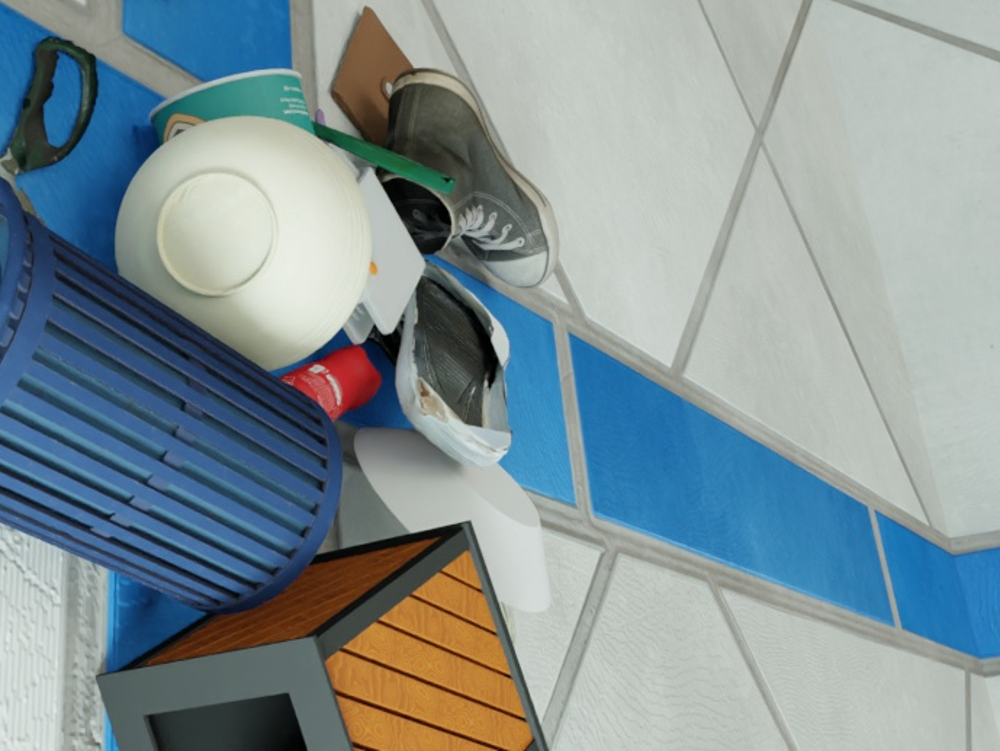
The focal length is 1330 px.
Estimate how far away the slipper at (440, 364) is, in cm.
96.5
